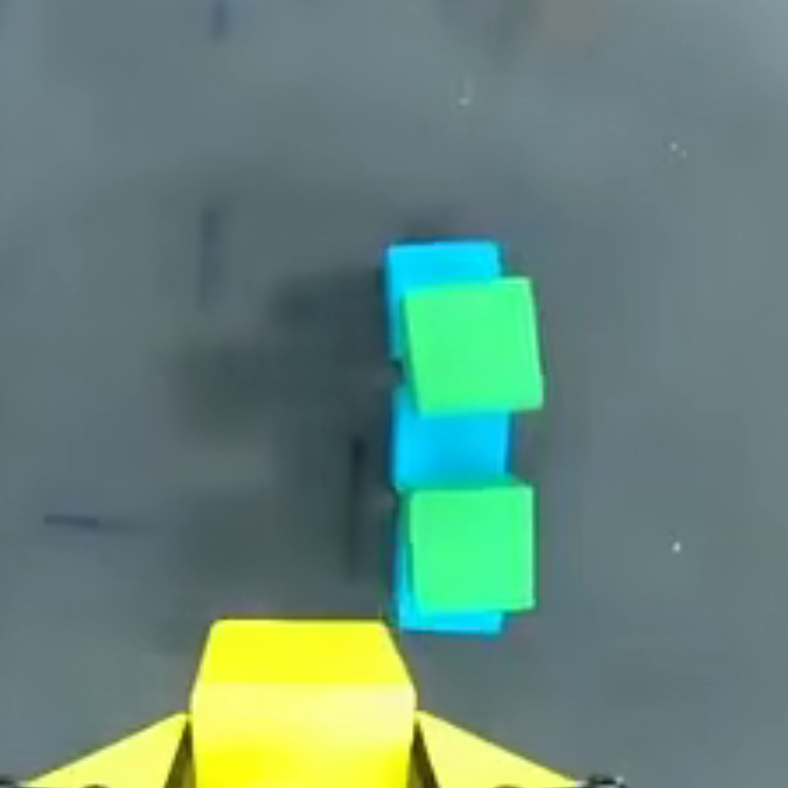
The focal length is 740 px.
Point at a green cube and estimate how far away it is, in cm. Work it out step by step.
Pixel: (471, 334)
Edge pixels: (408, 355), (537, 341)
Span in pixels = √((537 - 408)² + (355 - 341)²) = 130 px
Physical span ≈ 3.1 cm
Distance from the camera = focal length · physical span / span in pixels = 740 · 3.1 / 130 = 17.6 cm
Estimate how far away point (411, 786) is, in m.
0.095
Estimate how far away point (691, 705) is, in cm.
23.1
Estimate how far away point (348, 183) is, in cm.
22.1
